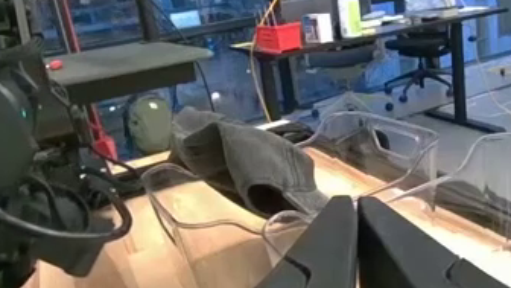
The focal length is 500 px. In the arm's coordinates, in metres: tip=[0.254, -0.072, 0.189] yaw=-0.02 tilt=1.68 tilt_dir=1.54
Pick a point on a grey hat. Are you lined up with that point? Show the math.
Grey hat: pixel (239, 157)
Spot straight below the gripper: below the picture
Error right in the picture ≈ -0.073 m
Error up in the picture ≈ 0.233 m
Picture right, in the arm's axes = (cos(yaw), sin(yaw)) = (cos(-0.02), sin(-0.02)) = (1.000, -0.020)
Picture up, in the arm's axes = (-sin(yaw), cos(yaw)) = (0.020, 1.000)
Move = error right × picture right + error up × picture up = -0.073 × (1.000, -0.020) + 0.233 × (0.020, 1.000) = (-0.068, 0.234) m
New position = tip + move = (0.254, -0.072) + (-0.068, 0.234) = (0.186, 0.162) m
Distance to move = √((-0.068)² + 0.234²) = 0.244 m
Lined up (within 0.02 m)? 0.244 ≥ 0.02, so no
